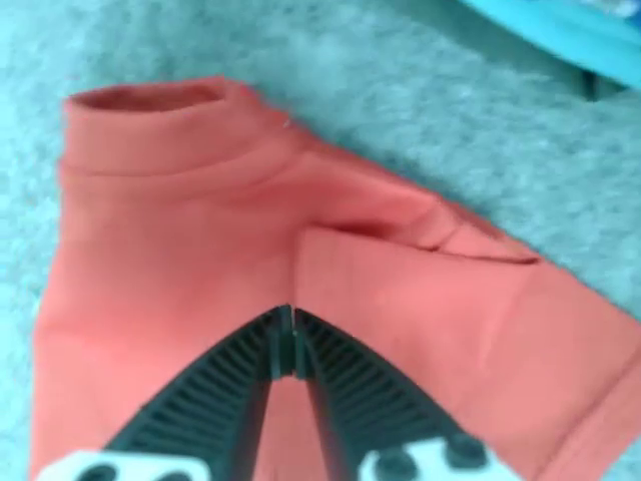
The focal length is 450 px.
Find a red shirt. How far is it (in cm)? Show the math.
Position in the image: (180, 219)
Endpoints: (50, 275), (578, 281)
Span in pixels = sqrt((578 - 50)**2 + (281 - 275)**2) = 528 px
Real span ~ 16.6 cm
Distance = focal length * real span / span in pixels = 450 * 16.6 / 528 = 14.1 cm
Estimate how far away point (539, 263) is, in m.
0.150
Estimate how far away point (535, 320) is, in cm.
15.4
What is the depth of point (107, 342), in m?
0.142
